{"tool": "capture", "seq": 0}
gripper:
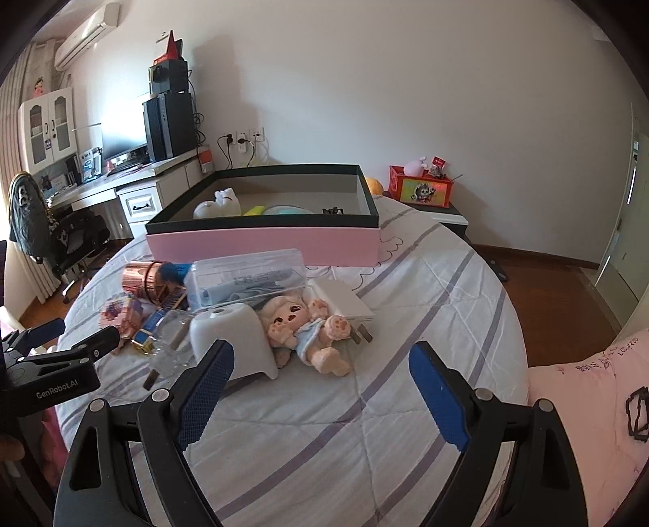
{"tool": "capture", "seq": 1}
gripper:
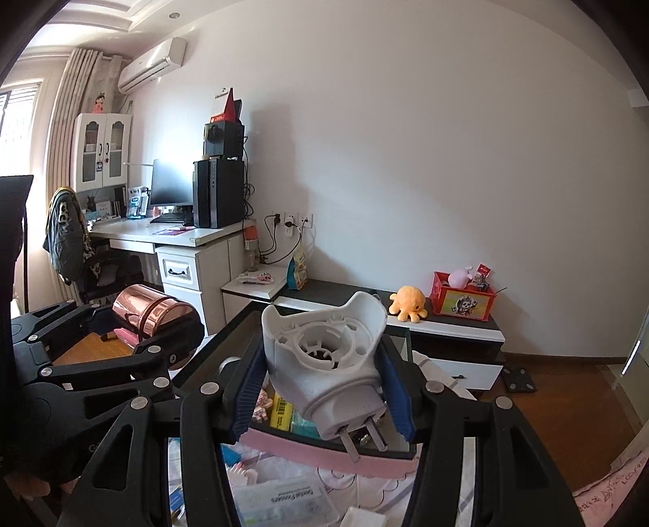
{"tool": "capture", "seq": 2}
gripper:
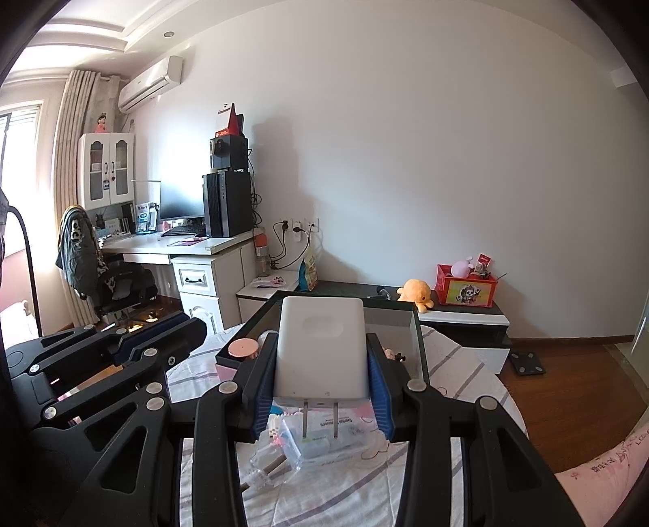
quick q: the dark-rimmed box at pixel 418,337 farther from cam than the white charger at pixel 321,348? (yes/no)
yes
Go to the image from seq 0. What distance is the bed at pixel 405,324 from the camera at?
Approximately 19.8 centimeters.
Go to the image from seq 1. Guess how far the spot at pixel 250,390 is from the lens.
Around 8.2 centimeters.
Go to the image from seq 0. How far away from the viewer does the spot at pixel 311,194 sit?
The camera is 44.1 centimeters from the spot at pixel 311,194.
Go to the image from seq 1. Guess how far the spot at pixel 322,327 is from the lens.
It's about 11.1 centimeters away.
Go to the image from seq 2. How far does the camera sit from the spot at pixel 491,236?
Roughly 121.2 centimeters.
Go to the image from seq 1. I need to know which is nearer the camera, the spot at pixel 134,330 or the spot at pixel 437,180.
It looks like the spot at pixel 134,330 is nearer.
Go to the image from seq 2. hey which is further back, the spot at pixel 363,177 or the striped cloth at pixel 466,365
The farther one is the spot at pixel 363,177.
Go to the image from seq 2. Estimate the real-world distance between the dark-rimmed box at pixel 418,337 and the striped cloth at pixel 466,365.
Roughly 10.3 centimeters.
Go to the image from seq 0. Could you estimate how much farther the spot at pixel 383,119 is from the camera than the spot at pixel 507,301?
The gap is 92.9 centimeters.
